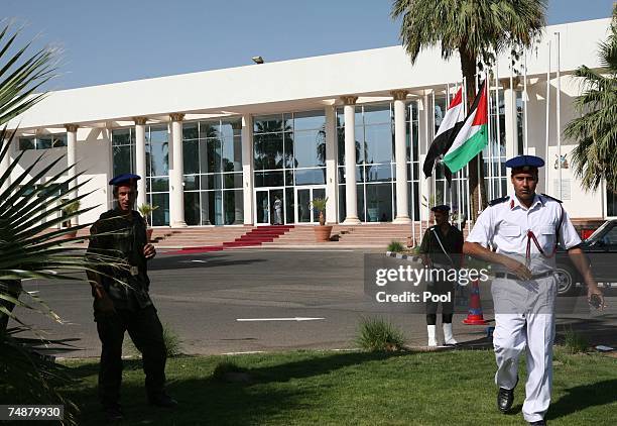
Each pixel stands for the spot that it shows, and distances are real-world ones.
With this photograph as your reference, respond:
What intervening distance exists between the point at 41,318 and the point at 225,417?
24.8 ft

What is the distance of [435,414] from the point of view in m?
5.93

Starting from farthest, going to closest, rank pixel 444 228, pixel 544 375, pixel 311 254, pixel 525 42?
pixel 311 254 > pixel 525 42 > pixel 444 228 > pixel 544 375

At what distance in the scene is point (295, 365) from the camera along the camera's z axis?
8047 millimetres

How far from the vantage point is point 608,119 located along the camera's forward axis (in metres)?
23.5

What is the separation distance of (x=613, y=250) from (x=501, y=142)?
23.1 meters

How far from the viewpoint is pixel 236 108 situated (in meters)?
44.7

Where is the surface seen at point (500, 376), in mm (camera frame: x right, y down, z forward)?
(1386, 1175, 5941)

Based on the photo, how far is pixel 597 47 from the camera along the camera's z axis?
3472cm

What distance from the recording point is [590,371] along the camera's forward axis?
7484mm

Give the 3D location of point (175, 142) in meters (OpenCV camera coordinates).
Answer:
(-7.49, -3.96, 46.50)

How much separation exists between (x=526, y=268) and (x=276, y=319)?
7650mm

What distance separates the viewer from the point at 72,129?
49438 mm

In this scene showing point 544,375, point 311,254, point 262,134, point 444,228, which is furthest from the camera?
point 262,134

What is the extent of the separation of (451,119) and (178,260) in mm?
17644

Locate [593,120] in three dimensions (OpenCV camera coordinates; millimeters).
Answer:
(8250, -2672, 23844)

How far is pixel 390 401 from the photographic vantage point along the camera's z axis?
251 inches

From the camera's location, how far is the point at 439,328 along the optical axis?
445 inches

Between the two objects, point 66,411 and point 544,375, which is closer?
point 66,411

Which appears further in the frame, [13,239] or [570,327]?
[570,327]

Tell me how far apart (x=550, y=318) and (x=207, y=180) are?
1715 inches

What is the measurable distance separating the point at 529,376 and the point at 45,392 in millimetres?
3270

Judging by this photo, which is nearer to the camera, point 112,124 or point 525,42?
point 525,42
